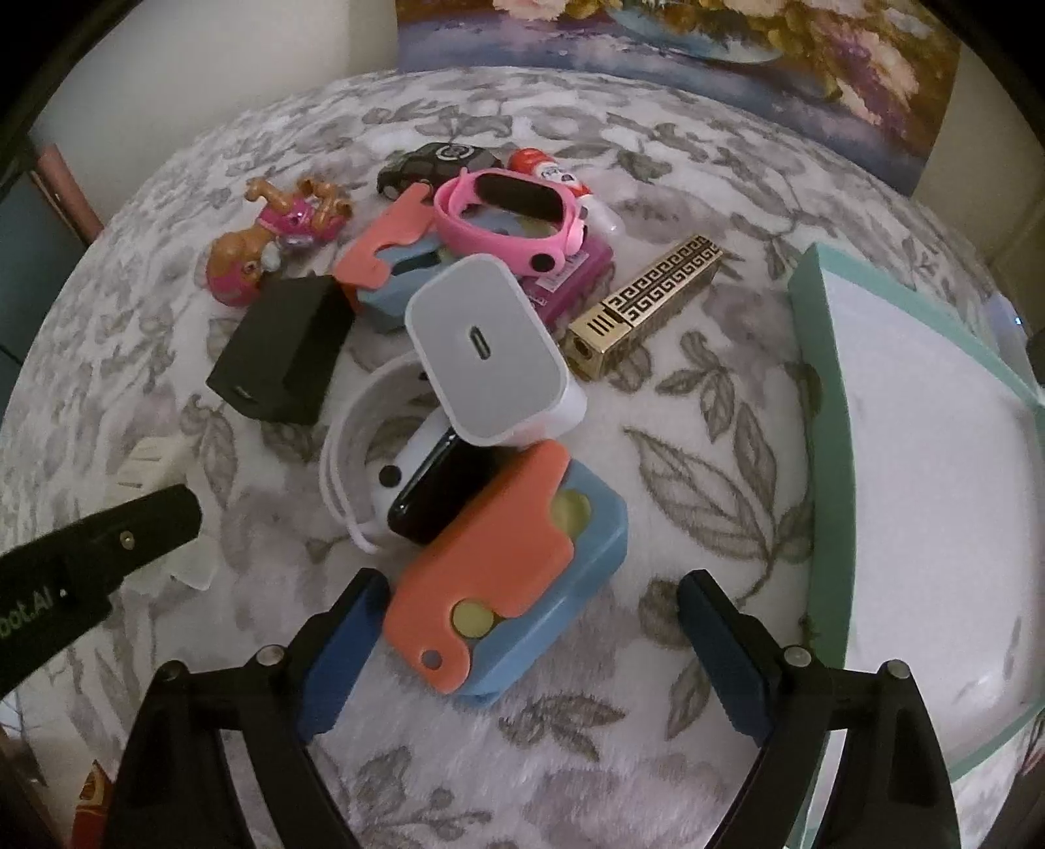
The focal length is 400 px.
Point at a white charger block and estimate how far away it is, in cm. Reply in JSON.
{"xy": [502, 381], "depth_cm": 8.1}
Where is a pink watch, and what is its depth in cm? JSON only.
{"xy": [495, 187], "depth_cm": 13.8}
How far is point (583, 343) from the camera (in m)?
0.125
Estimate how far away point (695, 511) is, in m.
0.119
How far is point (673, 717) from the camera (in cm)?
9.8
